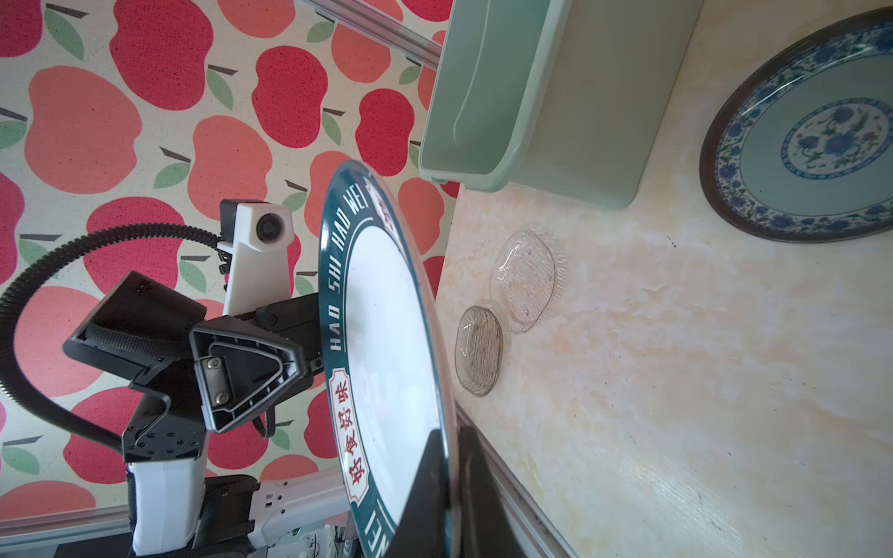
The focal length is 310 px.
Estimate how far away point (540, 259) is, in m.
0.480
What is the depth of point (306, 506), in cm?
44.2
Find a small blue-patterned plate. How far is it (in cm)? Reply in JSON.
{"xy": [795, 154], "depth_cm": 24.4}
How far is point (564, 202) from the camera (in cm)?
45.3
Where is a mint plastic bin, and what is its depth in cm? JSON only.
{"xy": [556, 76], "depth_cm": 25.5}
